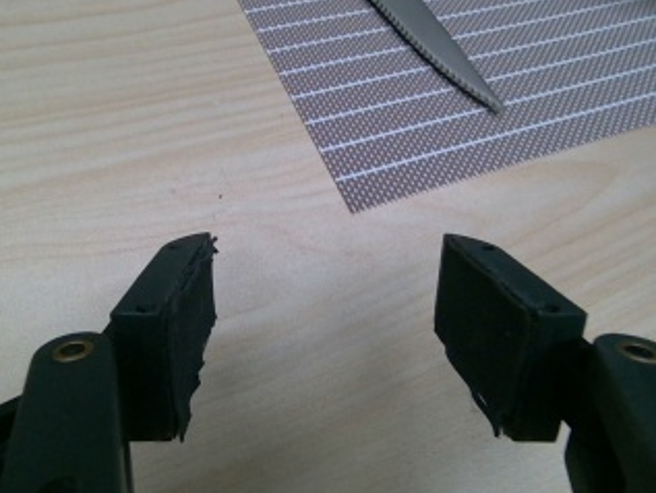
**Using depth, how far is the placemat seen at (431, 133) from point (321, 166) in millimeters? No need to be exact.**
42

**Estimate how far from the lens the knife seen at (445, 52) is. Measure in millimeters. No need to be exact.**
181

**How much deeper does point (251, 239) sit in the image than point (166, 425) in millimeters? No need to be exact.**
62

